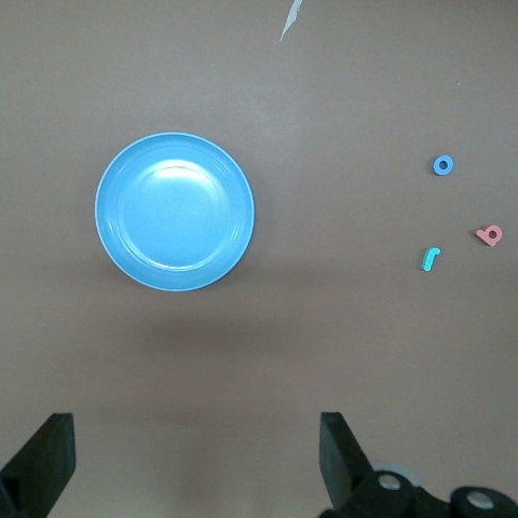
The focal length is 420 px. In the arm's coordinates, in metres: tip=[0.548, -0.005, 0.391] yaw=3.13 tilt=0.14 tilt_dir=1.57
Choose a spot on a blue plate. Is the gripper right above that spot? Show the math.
Blue plate: at (174, 207)
Spot straight below the gripper: (216, 245)
Offset right in the picture ≈ -0.052 m
Offset up in the picture ≈ 0.048 m
Picture right, in the arm's axes = (cos(yaw), sin(yaw)) = (cos(3.13), sin(3.13)) = (-1.000, 0.012)
Picture up, in the arm's axes = (-sin(yaw), cos(yaw)) = (-0.012, -1.000)
Move = offset right * picture right + offset up * picture up = -0.052 * (-1.000, 0.012) + 0.048 * (-0.012, -1.000) = (0.051, -0.049) m
Target = tip + move = (0.548, -0.005) + (0.051, -0.049) = (0.599, -0.054) m
Distance to move = sqrt(0.051^2 + (-0.049)^2) = 0.071 m
Lined up (within 0.02 m)? 0.071 >= 0.02, so no
